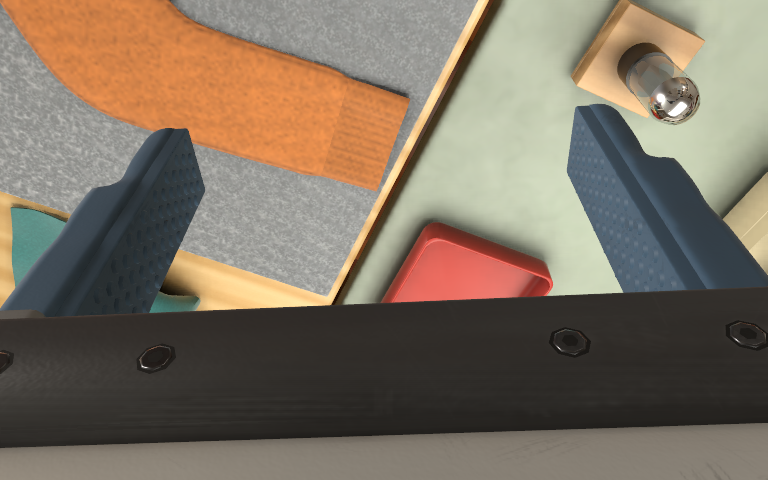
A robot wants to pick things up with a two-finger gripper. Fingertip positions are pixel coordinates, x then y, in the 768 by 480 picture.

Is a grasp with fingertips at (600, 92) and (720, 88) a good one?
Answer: Yes

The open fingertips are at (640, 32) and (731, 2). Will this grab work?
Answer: No

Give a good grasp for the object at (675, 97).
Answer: [[622, 87], [700, 86]]

